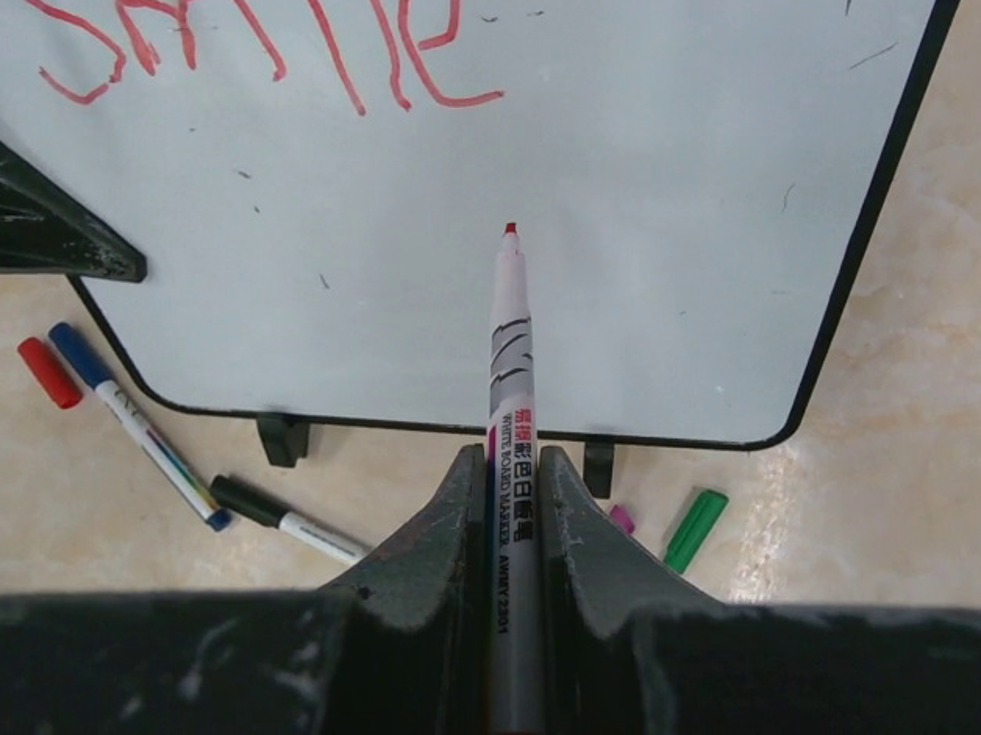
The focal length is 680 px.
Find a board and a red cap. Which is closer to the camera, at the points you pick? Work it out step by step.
Board: at (310, 134), depth ≈ 21.7 cm
Red cap: at (47, 369), depth ≈ 35.5 cm
Comparison: 21.7 < 35.5
Closer: board
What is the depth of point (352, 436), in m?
0.340
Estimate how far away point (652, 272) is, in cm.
23.1
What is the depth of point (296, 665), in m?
0.032
